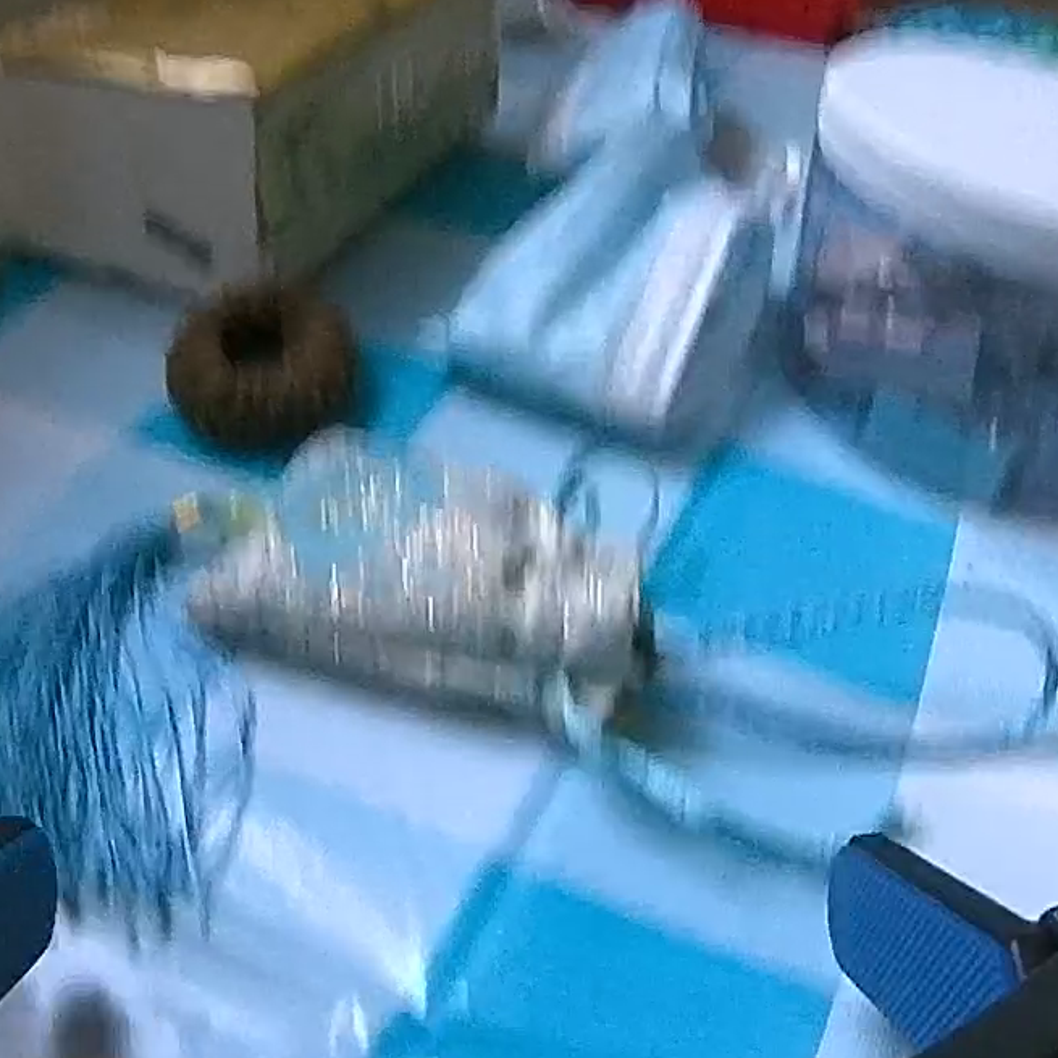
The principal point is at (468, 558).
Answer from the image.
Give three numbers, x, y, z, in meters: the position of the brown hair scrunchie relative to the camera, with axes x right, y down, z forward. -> (-0.041, -0.043, 0.260)
